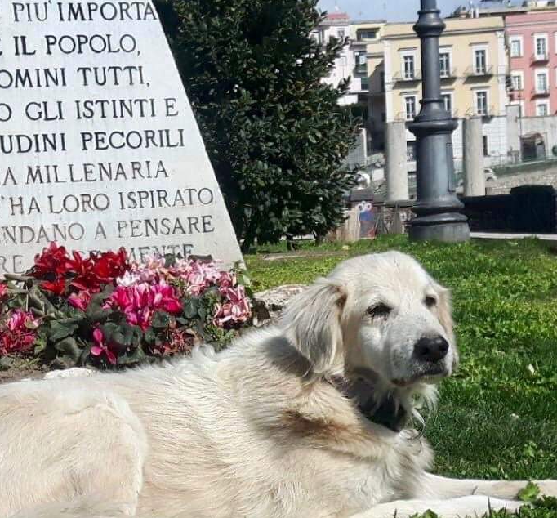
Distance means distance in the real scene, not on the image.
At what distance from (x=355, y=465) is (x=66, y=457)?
44.2 inches

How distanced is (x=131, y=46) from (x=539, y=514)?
661 cm

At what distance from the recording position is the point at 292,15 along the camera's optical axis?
15764 millimetres

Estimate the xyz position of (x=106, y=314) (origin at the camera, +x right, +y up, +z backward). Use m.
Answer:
(-1.20, -0.39, -6.62)

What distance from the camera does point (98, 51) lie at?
351 inches

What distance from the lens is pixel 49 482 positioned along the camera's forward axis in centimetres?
351

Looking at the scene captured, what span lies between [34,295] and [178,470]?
3.76m

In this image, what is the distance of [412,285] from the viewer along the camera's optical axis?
12.8 ft

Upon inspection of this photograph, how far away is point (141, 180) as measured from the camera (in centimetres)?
889

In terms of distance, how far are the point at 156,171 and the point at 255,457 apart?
5470 mm

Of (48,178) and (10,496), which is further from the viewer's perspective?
(48,178)

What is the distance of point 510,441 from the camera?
519cm

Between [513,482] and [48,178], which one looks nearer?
[513,482]

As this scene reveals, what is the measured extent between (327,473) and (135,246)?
5383 millimetres

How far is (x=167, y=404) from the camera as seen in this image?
394cm

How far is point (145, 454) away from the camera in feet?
12.3

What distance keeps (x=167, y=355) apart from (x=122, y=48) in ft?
11.9

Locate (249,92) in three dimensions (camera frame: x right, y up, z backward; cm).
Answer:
(-48, 274, -1578)

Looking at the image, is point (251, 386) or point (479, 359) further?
point (479, 359)

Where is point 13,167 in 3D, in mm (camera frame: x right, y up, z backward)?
(-2370, 815, -8460)

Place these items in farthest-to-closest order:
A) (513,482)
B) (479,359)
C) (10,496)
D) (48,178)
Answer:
(48,178) → (479,359) → (513,482) → (10,496)

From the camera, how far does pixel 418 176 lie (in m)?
13.5

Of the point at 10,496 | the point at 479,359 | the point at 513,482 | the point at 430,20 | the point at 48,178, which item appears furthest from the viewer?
the point at 430,20
